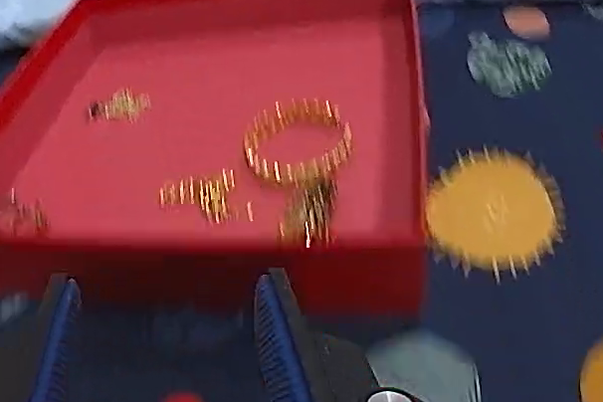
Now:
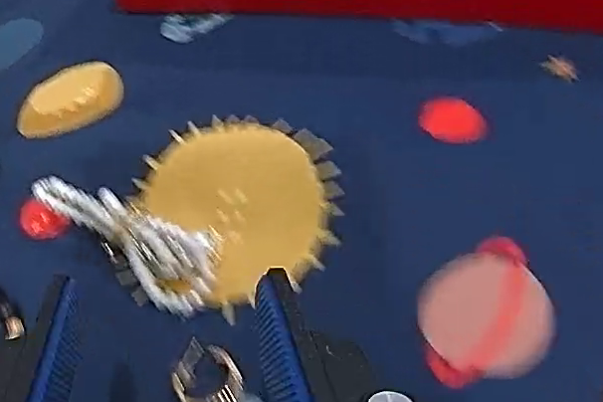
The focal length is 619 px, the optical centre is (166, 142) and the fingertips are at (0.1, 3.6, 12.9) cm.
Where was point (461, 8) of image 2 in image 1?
[217, 297]
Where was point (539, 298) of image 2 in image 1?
out of view
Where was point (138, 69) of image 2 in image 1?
out of view
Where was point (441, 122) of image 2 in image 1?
out of view
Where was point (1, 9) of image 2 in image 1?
out of view
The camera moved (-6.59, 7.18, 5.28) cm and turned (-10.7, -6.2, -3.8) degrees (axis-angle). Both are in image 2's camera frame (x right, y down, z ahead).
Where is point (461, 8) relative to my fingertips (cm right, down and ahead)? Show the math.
In image 1: (217, 297)
Lens distortion: too large to triangulate
Depth by eye ≈ 20.4 cm
Right of the camera ≈ 10.8 cm
Down from the camera ≈ -4.9 cm
From the fingertips = (right, down, depth) - fingertips = (10.8, -4.9, 20.4) - (0.1, 3.6, 12.9) = (10.7, -8.5, 7.5) cm
Between the fingers? no
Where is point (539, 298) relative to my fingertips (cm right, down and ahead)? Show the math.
In image 1: out of view, so can't triangulate
Depth by eye ≈ 13.6 cm
Right of the camera ≈ 9.7 cm
Down from the camera ≈ 4.0 cm
From the fingertips = (right, down, depth) - fingertips = (9.7, 4.0, 13.6) - (0.1, 3.6, 12.9) = (9.6, 0.4, 0.7) cm
Between the fingers? no
